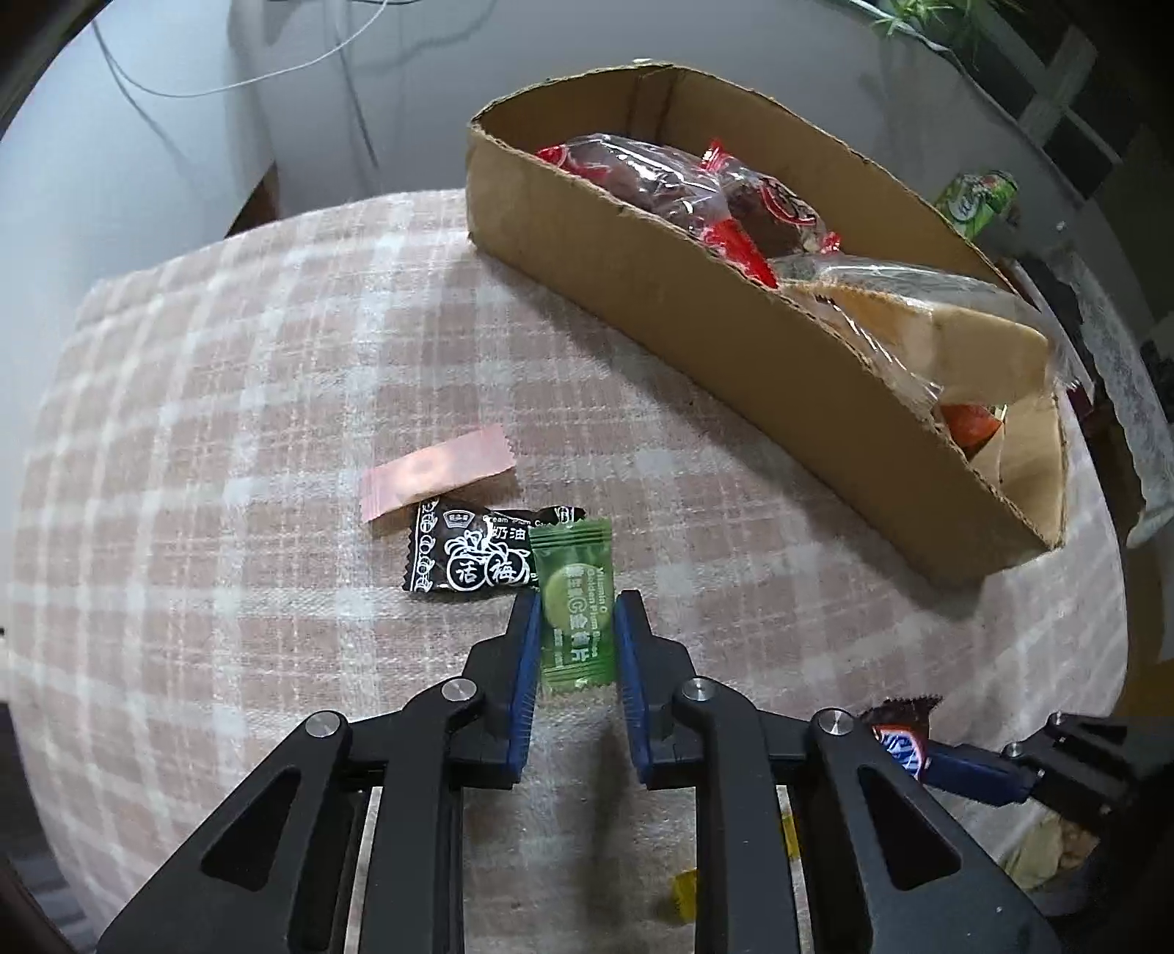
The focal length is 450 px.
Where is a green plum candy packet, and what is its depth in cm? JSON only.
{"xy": [572, 555], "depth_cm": 12.2}
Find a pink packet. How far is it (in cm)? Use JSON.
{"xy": [430, 472], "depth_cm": 12.6}
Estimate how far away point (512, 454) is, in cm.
14.0
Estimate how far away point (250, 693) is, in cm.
10.2
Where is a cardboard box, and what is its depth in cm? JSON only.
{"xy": [617, 260], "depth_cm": 12.2}
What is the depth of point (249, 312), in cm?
14.8
